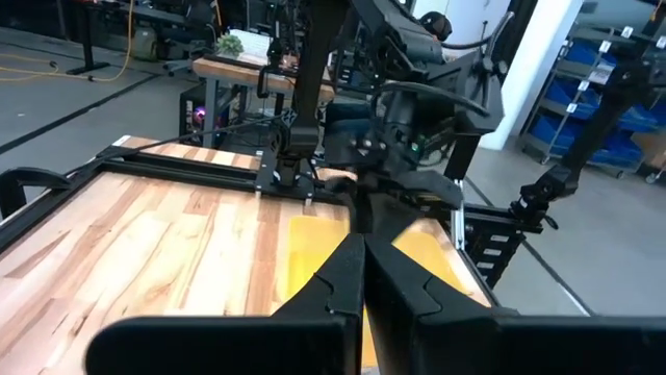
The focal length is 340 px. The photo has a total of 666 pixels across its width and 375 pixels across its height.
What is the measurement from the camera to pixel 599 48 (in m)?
4.15

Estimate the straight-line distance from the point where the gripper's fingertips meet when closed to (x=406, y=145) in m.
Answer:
0.26

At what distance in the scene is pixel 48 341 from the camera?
358mm

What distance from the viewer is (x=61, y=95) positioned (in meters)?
3.17

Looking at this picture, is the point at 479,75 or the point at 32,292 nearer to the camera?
the point at 479,75

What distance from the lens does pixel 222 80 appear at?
1855 mm

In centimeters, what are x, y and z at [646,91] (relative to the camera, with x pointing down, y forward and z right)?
(-19.2, 64.2, 59.9)

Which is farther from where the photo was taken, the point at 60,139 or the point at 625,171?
the point at 625,171

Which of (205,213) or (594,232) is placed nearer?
(205,213)

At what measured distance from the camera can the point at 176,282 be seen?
0.47m

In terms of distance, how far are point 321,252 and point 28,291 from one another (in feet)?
1.30

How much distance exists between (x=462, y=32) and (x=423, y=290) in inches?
219.73

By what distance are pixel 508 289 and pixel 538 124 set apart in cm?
368.6

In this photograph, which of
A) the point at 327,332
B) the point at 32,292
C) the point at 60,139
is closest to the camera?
the point at 327,332

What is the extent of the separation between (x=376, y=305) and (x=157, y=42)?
5.51 meters

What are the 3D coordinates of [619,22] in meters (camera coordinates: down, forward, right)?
(-2.151, 4.265, 3.635)

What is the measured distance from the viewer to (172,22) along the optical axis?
422.1 centimetres

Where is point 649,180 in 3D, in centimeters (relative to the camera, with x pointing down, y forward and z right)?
(-14.9, 489.4, 461.8)

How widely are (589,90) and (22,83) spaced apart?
6.44 m

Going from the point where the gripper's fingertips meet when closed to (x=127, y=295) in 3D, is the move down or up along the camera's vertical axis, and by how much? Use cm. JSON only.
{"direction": "down", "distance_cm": 11.5}

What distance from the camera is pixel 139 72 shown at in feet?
14.25

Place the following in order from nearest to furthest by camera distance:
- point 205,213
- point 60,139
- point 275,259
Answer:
point 275,259
point 205,213
point 60,139

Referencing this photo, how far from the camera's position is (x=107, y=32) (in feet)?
14.59

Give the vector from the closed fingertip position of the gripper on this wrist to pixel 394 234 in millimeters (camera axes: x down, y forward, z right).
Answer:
(28, 253, 54)

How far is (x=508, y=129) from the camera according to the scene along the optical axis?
446.1 centimetres

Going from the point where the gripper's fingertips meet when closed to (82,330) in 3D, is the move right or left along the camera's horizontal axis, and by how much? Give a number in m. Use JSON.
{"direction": "left", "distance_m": 0.295}

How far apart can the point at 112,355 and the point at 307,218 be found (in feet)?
1.91
